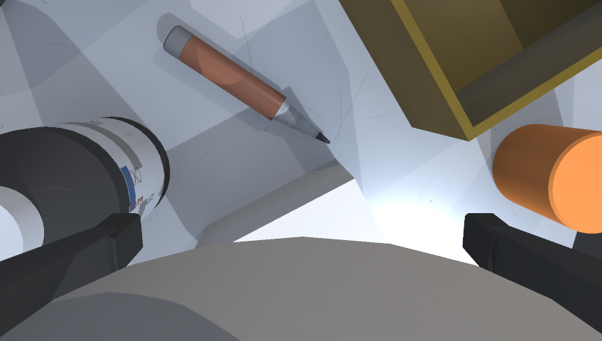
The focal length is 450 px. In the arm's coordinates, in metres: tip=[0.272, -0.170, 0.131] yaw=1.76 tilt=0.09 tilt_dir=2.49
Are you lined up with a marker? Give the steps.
Marker: at (236, 81)
Where the gripper would land: (286, 159)
Gap right in the image: about -0.028 m
Gap up in the image: about 0.045 m
Image right, in the arm's axes = (cos(yaw), sin(yaw)) = (cos(1.76), sin(1.76)) = (-0.188, 0.982)
Image up, in the arm's axes = (-sin(yaw), cos(yaw)) = (-0.982, -0.188)
Move = gap right * image right + gap up * image up = -0.028 * (-0.188, 0.982) + 0.045 * (-0.982, -0.188) = (-0.039, -0.036) m
New position = tip + move = (0.272, -0.170) + (-0.039, -0.036) = (0.233, -0.206) m
Distance to move = sqrt((-0.039)^2 + (-0.036)^2) = 0.053 m
Lined up (within 0.02 m)? 0.053 >= 0.02, so no
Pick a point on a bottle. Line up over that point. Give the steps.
Bottle: at (76, 179)
Where the gripper would land: (286, 159)
Gap right in the image: about -0.081 m
Gap up in the image: about 0.007 m (measured parallel to the ground, though from here the point appears below the landing spot)
Image right, in the arm's axes = (cos(yaw), sin(yaw)) = (cos(1.76), sin(1.76)) = (-0.188, 0.982)
Image up, in the arm's axes = (-sin(yaw), cos(yaw)) = (-0.982, -0.188)
Move = gap right * image right + gap up * image up = -0.081 * (-0.188, 0.982) + 0.007 * (-0.982, -0.188) = (0.008, -0.081) m
New position = tip + move = (0.272, -0.170) + (0.008, -0.081) = (0.280, -0.251) m
Distance to move = sqrt(0.008^2 + (-0.081)^2) = 0.081 m
Lined up before moving (within 0.02 m)? 0.081 >= 0.02, so no
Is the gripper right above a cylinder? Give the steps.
Cylinder: at (554, 173)
Where the gripper would land: (286, 159)
Gap right in the image: about 0.127 m
Gap up in the image: about 0.001 m
Image right, in the arm's axes = (cos(yaw), sin(yaw)) = (cos(1.76), sin(1.76)) = (-0.188, 0.982)
Image up, in the arm's axes = (-sin(yaw), cos(yaw)) = (-0.982, -0.188)
Move = gap right * image right + gap up * image up = 0.127 * (-0.188, 0.982) + 0.001 * (-0.982, -0.188) = (-0.025, 0.125) m
New position = tip + move = (0.272, -0.170) + (-0.025, 0.125) = (0.247, -0.045) m
Distance to move = sqrt((-0.025)^2 + 0.125^2) = 0.127 m
Lined up (within 0.02 m)? 0.127 >= 0.02, so no
